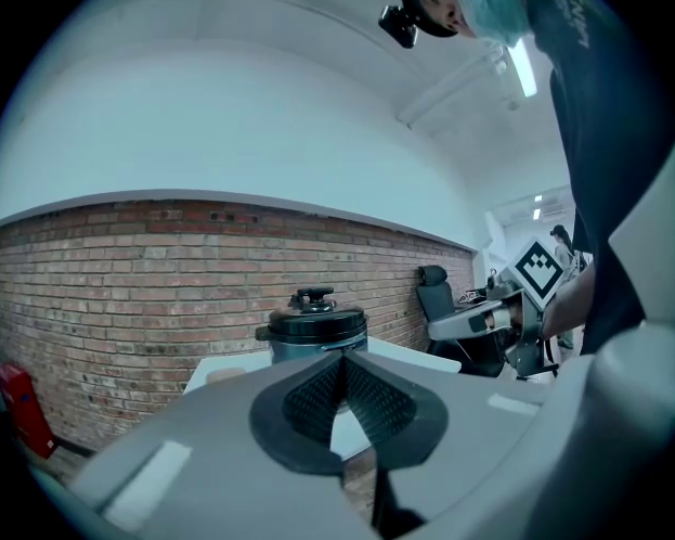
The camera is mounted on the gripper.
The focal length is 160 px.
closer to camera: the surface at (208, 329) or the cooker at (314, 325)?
cooker at (314, 325)

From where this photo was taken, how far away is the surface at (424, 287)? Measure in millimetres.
1186

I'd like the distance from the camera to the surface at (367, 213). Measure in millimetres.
923

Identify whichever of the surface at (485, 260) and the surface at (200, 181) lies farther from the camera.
surface at (485, 260)

